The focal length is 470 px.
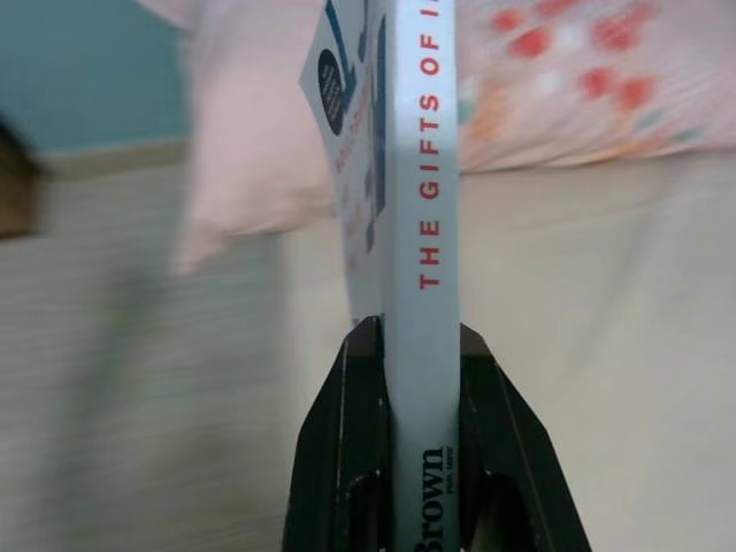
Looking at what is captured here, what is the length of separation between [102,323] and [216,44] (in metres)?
0.64

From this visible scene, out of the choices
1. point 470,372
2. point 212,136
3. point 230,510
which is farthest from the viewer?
point 230,510

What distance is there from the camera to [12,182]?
839 millimetres

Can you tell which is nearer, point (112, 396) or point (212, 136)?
point (212, 136)

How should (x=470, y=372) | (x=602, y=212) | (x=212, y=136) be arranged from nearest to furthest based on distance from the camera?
(x=470, y=372)
(x=212, y=136)
(x=602, y=212)

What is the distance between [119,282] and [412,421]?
913 millimetres

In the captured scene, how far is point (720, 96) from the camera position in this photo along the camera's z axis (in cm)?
43.9

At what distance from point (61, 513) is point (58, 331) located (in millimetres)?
313

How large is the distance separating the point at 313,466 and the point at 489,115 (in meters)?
0.38

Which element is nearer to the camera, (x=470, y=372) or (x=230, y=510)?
(x=470, y=372)

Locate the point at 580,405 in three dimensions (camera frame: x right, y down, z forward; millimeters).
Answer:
(161, 104, 349)

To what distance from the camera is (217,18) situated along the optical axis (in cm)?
40.1

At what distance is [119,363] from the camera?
81.7 cm

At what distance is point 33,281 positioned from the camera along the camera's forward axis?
852mm

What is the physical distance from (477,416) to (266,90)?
35.4 cm

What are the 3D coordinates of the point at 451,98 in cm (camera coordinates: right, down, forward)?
(1.5, -3.0, 8.1)

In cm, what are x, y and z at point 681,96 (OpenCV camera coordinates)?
(29.0, -15.9, 42.5)

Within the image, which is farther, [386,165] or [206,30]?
[206,30]

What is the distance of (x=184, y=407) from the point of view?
80.3cm

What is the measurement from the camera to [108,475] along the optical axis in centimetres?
79.7

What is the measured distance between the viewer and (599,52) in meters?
0.40

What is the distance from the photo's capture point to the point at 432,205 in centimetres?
7.6

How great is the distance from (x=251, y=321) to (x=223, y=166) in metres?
0.51
